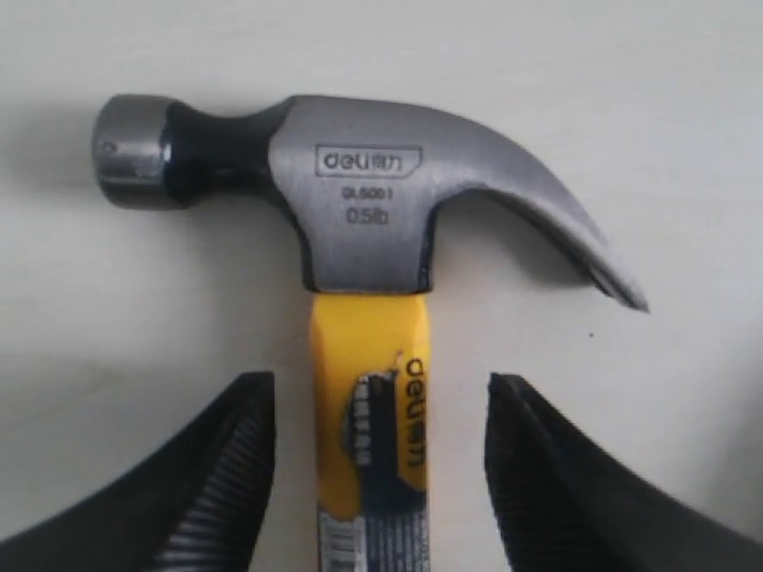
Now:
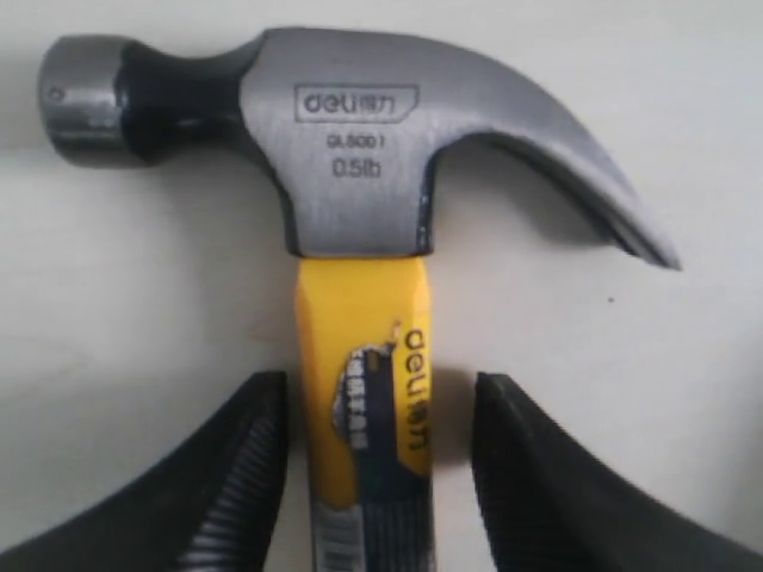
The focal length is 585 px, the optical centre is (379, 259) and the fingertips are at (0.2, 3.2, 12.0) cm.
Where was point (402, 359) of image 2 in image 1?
[403, 384]
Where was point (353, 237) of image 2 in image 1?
[362, 276]
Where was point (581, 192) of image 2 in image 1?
[562, 241]
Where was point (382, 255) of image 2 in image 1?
[387, 292]
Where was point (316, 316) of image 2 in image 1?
[327, 344]
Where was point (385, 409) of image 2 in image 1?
[387, 429]
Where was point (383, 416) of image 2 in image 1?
[385, 435]
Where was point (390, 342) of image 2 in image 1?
[393, 369]
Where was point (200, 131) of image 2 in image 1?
[231, 180]
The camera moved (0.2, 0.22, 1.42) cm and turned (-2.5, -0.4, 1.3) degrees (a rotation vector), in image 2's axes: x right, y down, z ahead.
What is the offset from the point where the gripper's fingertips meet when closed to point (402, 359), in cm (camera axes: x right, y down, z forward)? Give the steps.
Same point in image 1: (403, 384)
Lens distortion: small
With the camera's turn undone = (403, 384) rotated by (2.5, 0.4, -1.3) degrees = (409, 357)
Parallax in x = 409 − 402 = 7 px, too small to triangulate
Depth by eye ≈ 10.4 cm
Right of the camera = (x − centre x) × depth ÷ focal length = (402 − 379) × 10.4 ÷ 585 = 0.4 cm
Down from the camera = (y − centre y) × depth ÷ focal length = (359 − 259) × 10.4 ÷ 585 = 1.8 cm
Offset = (right, down, depth) − fingertips = (0.4, 1.8, 10.4) − (0.2, 3.2, 12.0) = (0.2, -1.4, -1.6) cm
Is that point where the fingertips would close? no
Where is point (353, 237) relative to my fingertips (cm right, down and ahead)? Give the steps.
Same point in image 1: (362, 276)
Lens distortion: small
With the camera's turn undone = (362, 276) rotated by (2.5, 0.4, -1.3) degrees = (366, 251)
Parallax in y = 251 − 237 = 14 px
Pixels from centre = 251 − 259 = -8 px
Depth = (focal length × move down − pixels from centre × move ahead) ÷ parallax = (585 × 0.22 − (-8) × 1.42) ÷ 14 = (128.7 − (-11.36)) ÷ 14 = 140.06 ÷ 14 = 10.0 cm
Right of the camera = (x − centre x) × depth ÷ focal length = (353 − 379) × 10.0 ÷ 585 = -0.4 cm
Down from the camera = (y − centre y) × depth ÷ focal length = (237 − 259) × 10.0 ÷ 585 = -0.4 cm
Offset = (right, down, depth) − fingertips = (-0.4, -0.4, 10.0) − (0.2, 3.2, 12.0) = (-0.6, -3.6, -2.0) cm
Is that point where the fingertips would close? no
